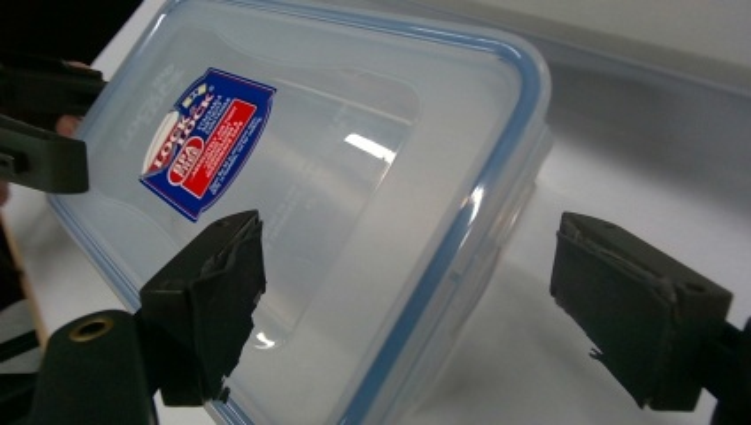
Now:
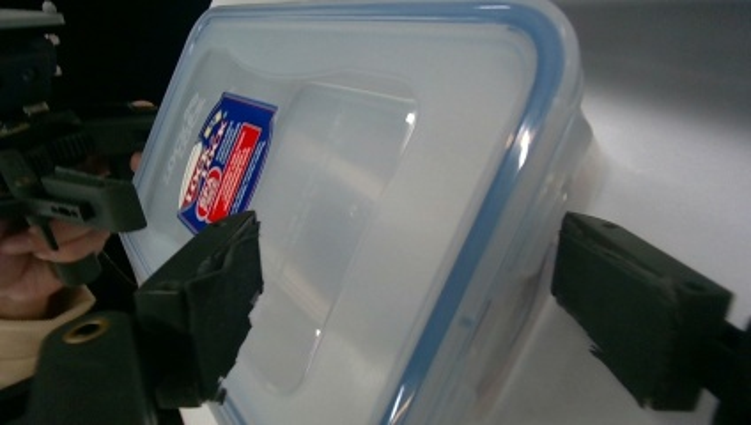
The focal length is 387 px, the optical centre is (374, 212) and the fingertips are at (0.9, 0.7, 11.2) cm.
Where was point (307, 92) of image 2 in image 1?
[308, 82]
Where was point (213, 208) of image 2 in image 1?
[192, 174]
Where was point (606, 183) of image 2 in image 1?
[535, 198]
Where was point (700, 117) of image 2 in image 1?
[608, 156]
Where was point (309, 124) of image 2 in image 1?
[308, 111]
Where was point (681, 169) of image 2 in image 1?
[591, 192]
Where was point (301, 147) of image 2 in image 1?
[302, 129]
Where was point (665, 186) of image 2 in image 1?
[579, 205]
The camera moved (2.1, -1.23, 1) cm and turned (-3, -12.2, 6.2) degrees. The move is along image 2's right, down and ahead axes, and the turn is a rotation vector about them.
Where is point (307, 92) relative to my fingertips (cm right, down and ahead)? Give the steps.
Match in image 1: (308, 82)
Lens distortion: small
With the camera's turn undone = (308, 82) rotated by (3, 12.2, -6.2) degrees = (376, 65)
Disparity in x = 376 - 307 = 69 px
Pixels from centre = 376 - 374 = 2 px
Depth = (focal length * move right - pixels from centre * move ahead) / disparity = (387 * 2.1 - 2 * 1) / 69 = (812.7 - 2) / 69 = 810.7 / 69 = 11.7 cm
Right of the camera = (x - centre x) * depth / focal length = (307 - 374) * 11.7 / 387 = -2.0 cm
Down from the camera = (y - centre y) * depth / focal length = (92 - 212) * 11.7 / 387 = -3.6 cm
Offset = (right, down, depth) - fingertips = (-2.0, -3.6, 11.7) - (0.9, 0.7, 11.2) = (-2.9, -4.3, 0.5) cm
If I closed now, would that point be between the fingertips? no
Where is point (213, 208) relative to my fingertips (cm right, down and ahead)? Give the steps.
Match in image 1: (192, 174)
Lens distortion: small
With the camera's turn undone = (192, 174) rotated by (3, 12.2, -6.2) degrees = (280, 171)
Disparity in x = 280 - 213 = 67 px
Pixels from centre = 280 - 374 = -94 px
Depth = (focal length * move right - pixels from centre * move ahead) / disparity = (387 * 2.1 - (-94) * 1) / 67 = (812.7 - (-94)) / 67 = 906.7 / 67 = 13.5 cm
Right of the camera = (x - centre x) * depth / focal length = (213 - 374) * 13.5 / 387 = -5.6 cm
Down from the camera = (y - centre y) * depth / focal length = (208 - 212) * 13.5 / 387 = -0.1 cm
Offset = (right, down, depth) - fingertips = (-5.6, -0.1, 13.5) - (0.9, 0.7, 11.2) = (-6.5, -0.8, 2.3) cm
If I closed now, would that point be between the fingertips? no
